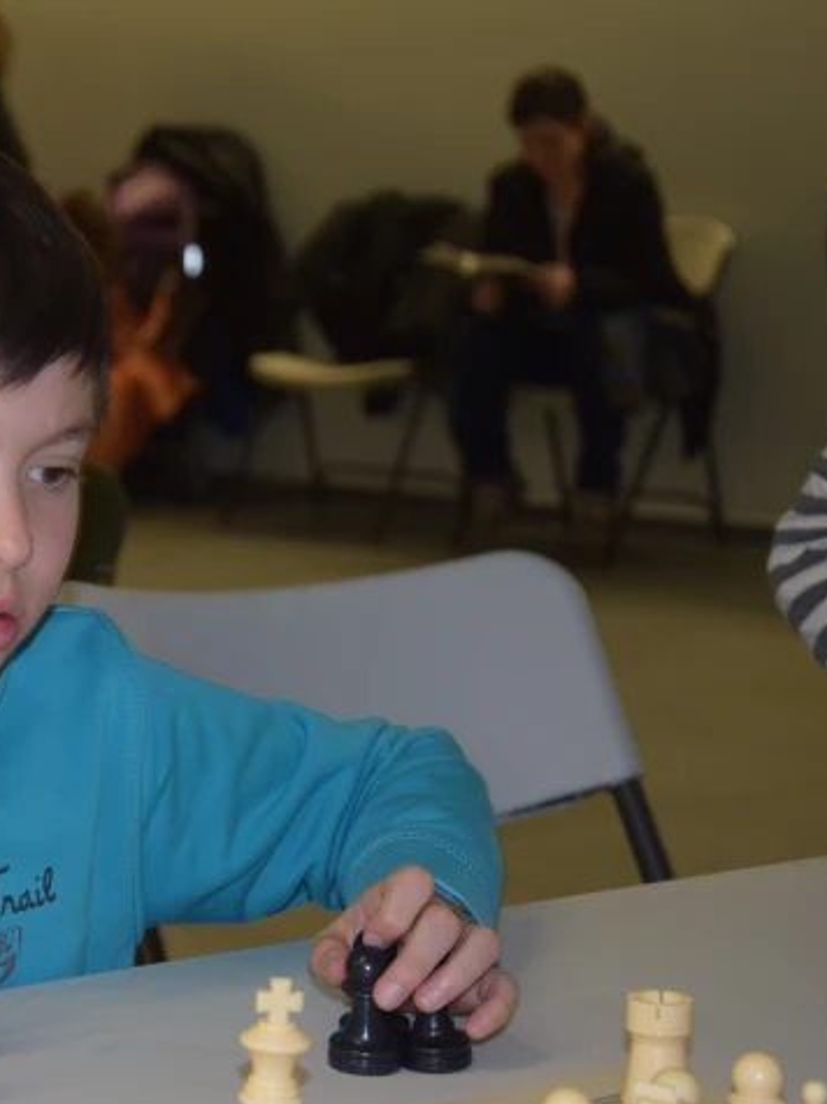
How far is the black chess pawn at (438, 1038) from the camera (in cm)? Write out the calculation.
Endpoints: (404, 1044), (472, 1044)
Physical span ≈ 2.4 cm
Apparent span = 472 - 404 = 68 px
Focal length ≈ 3760 px
Distance = focal length × physical span / apparent span = 3760 × 2.4 / 68 = 132.7 cm
